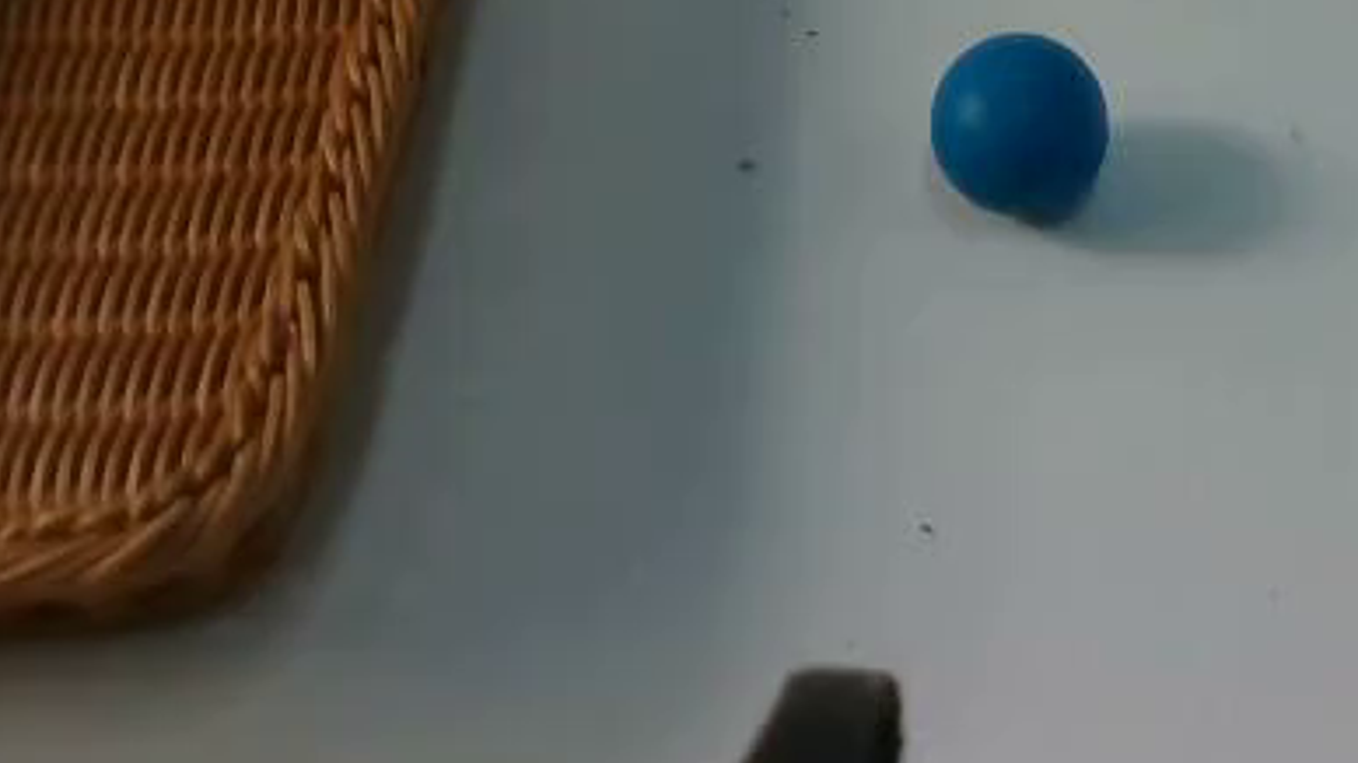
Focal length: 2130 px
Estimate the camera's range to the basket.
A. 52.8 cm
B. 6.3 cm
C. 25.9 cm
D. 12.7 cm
A.
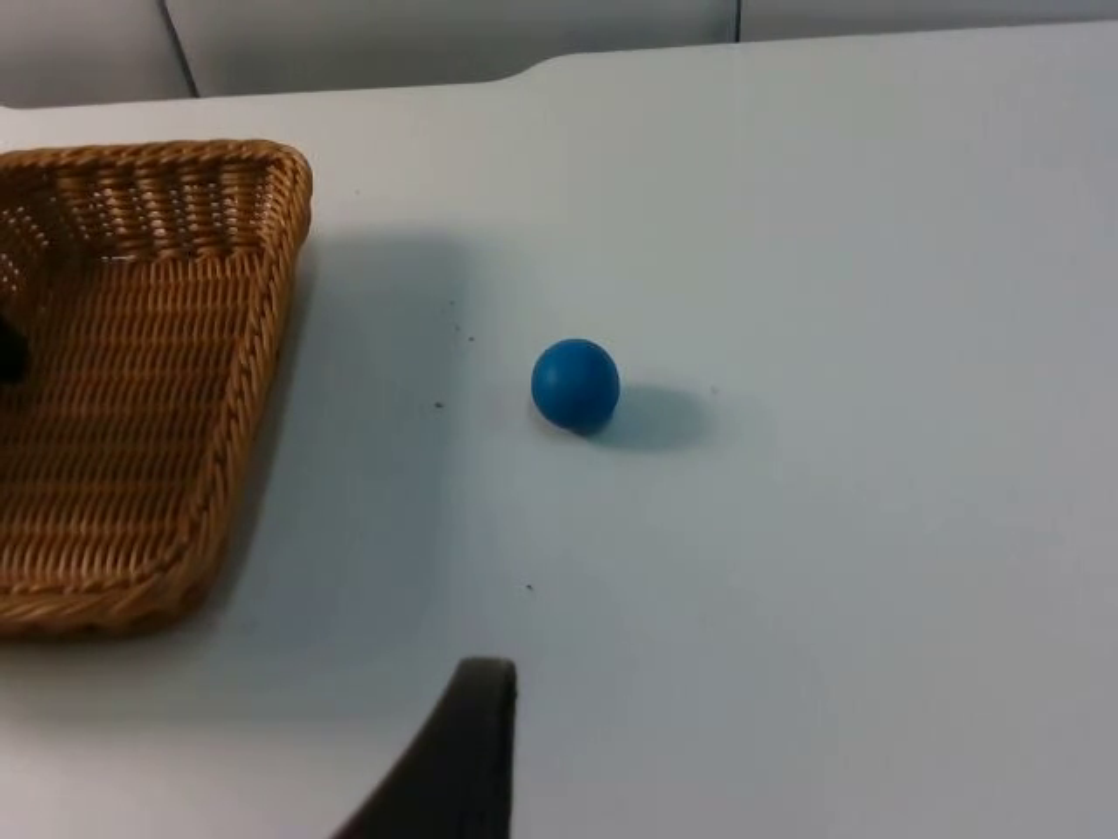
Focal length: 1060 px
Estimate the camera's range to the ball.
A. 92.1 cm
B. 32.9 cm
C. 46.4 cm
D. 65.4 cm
C.
